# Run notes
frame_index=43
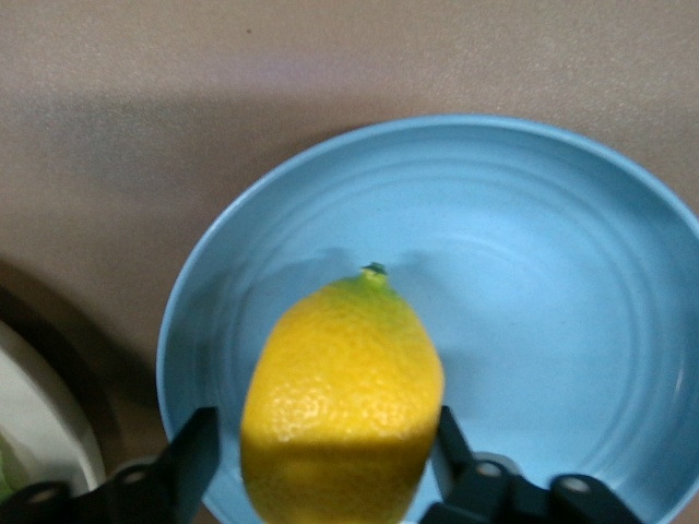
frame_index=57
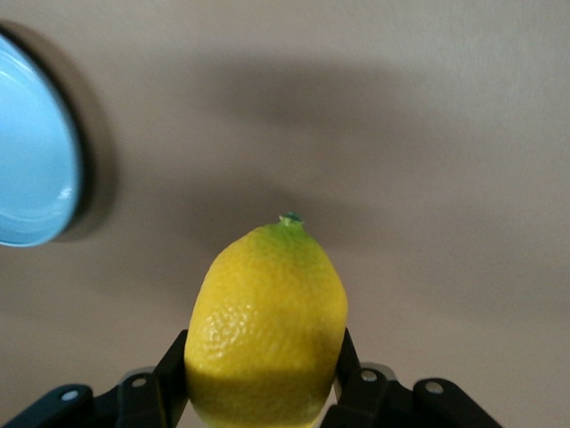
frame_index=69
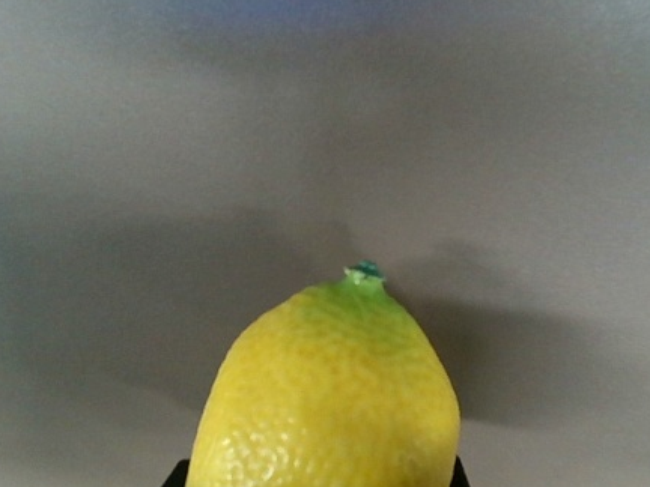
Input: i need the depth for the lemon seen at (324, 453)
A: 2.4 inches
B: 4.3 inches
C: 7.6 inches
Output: B
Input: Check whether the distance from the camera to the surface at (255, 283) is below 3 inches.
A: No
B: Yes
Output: A
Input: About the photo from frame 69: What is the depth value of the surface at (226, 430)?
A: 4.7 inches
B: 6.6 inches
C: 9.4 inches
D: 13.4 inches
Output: A
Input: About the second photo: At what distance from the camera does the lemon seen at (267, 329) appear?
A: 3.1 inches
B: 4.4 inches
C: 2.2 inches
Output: B
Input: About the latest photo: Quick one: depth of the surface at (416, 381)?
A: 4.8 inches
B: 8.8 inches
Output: A
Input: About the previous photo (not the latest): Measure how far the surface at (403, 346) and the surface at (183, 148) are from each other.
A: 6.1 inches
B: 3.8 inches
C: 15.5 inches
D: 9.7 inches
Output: D
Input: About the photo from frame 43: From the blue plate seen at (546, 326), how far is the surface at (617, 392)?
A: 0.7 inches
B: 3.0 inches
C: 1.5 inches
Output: C
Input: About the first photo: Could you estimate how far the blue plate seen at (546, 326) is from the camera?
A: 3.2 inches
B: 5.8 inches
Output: B
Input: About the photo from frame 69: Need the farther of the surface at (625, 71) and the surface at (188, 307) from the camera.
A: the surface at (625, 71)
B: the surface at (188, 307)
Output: B
